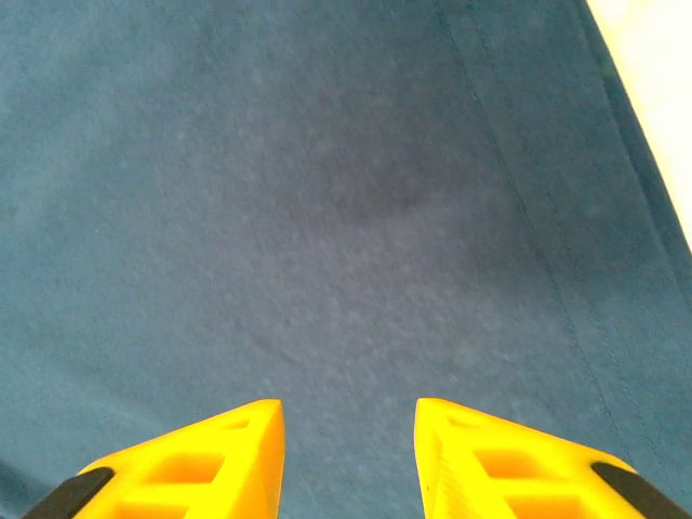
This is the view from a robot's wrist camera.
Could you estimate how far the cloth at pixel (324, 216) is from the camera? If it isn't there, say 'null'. Roughly 13 cm.
